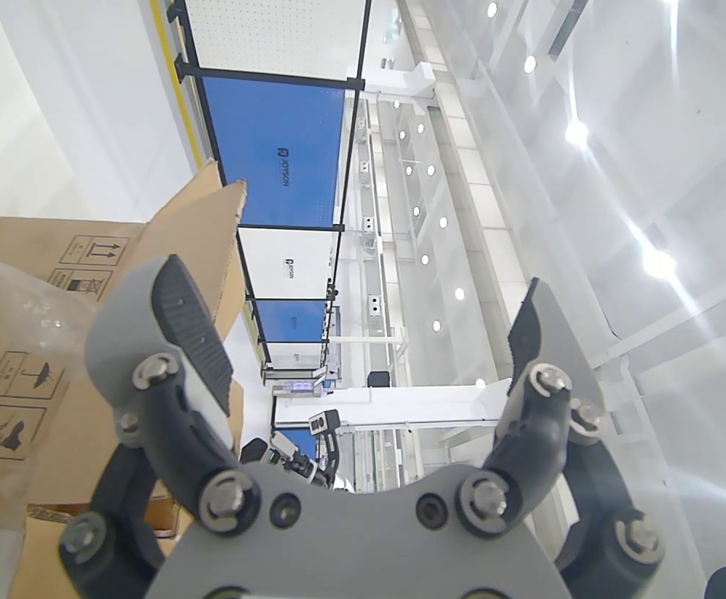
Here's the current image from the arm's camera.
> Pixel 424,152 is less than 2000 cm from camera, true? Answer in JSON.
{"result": true}
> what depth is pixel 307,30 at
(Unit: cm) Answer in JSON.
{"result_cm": 189}
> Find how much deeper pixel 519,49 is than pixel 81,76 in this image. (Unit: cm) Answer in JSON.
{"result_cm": 515}
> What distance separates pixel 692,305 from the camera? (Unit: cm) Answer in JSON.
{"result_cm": 384}
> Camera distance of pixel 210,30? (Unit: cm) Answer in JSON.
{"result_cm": 186}
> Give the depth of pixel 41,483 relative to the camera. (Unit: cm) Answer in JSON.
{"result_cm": 19}
